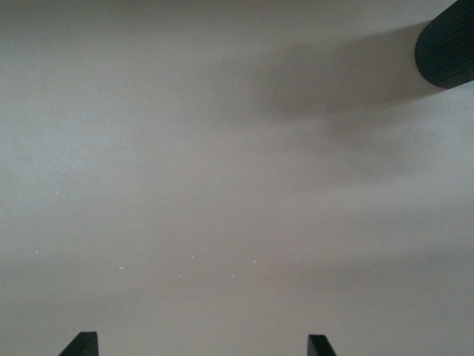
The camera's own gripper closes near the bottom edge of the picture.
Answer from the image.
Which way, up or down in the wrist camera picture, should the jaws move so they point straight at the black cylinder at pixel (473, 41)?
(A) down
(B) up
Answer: B
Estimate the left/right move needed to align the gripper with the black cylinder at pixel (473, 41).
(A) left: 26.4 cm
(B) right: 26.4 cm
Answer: B
